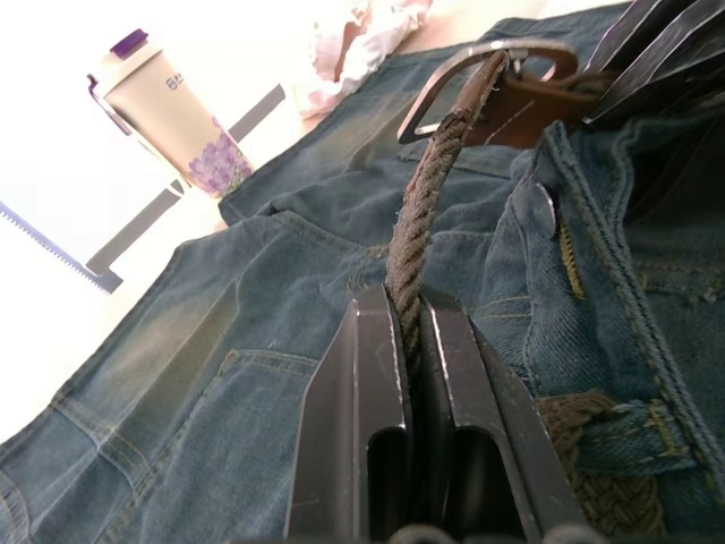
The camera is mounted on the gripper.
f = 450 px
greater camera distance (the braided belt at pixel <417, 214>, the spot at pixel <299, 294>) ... The spot at pixel <299, 294>.
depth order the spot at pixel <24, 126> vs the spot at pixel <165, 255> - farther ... The spot at pixel <24, 126>.
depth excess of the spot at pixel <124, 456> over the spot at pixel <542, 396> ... 15.2 cm.
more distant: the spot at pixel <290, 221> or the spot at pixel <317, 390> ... The spot at pixel <290, 221>.
